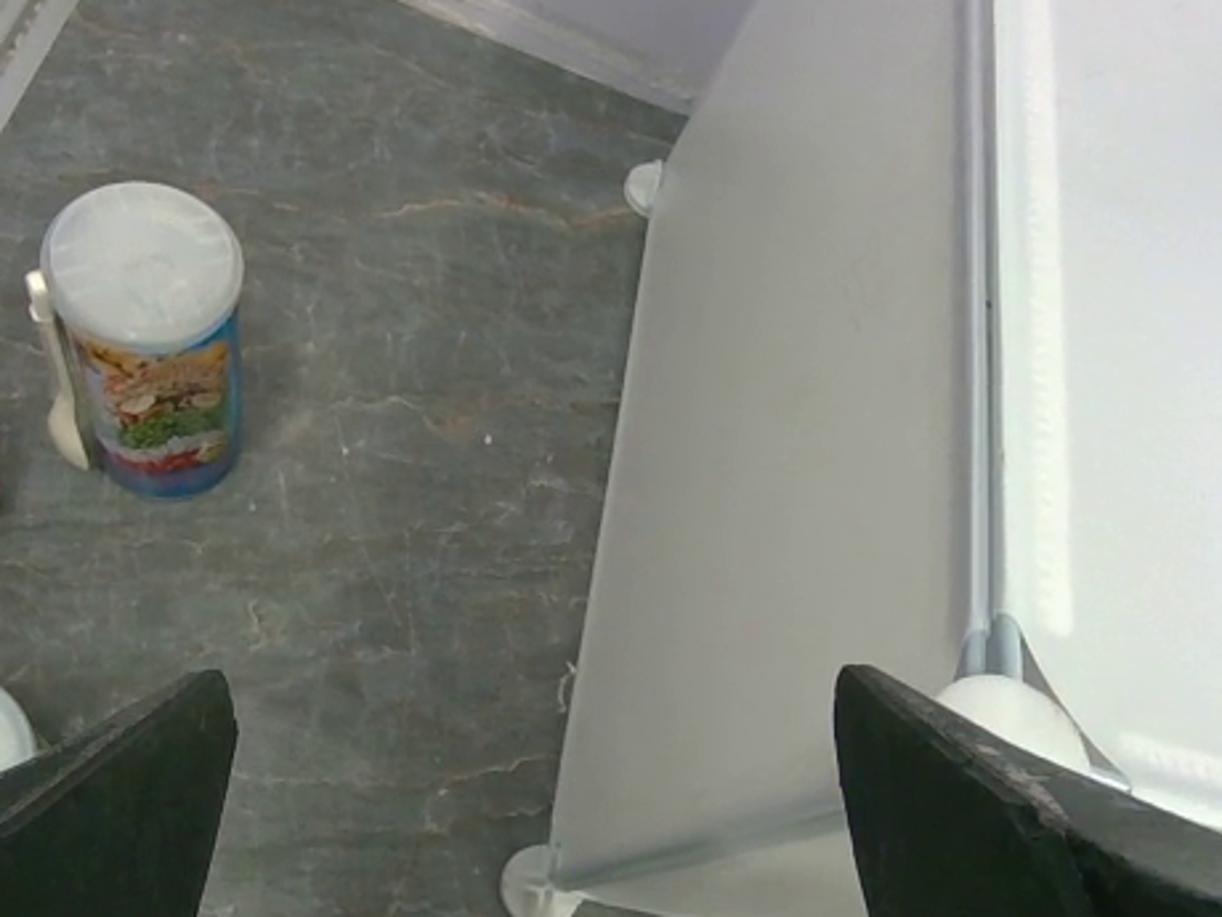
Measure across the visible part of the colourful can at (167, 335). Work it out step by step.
True span ≈ 6.4 cm
Opposite edges: (70, 362), (236, 316)
Apparent span = √((236 − 70)² + (362 − 316)²) = 172 px
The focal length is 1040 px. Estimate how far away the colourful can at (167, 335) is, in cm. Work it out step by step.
Depth = focal length × true span / apparent span = 1040 × 6.4 / 172 = 38.7 cm
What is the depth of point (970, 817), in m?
0.098
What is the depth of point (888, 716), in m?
0.121
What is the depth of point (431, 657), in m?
0.483
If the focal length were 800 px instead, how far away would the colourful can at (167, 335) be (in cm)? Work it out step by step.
Depth = focal length × true span / apparent span = 800 × 6.4 / 172 = 29.8 cm
